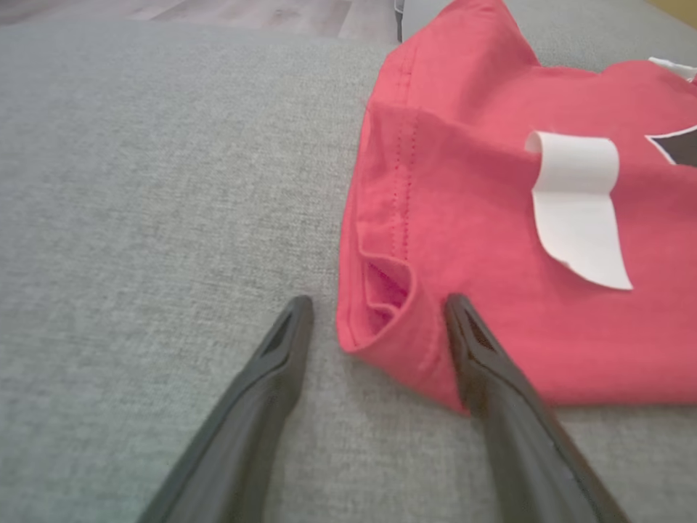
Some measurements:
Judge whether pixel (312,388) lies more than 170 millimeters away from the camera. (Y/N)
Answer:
N
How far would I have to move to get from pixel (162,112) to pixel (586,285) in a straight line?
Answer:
Roughly 17.4 centimeters in a straight line.
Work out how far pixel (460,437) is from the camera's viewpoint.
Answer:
I'd estimate 7.9 centimeters.
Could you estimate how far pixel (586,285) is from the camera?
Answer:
Close to 10.3 centimeters.
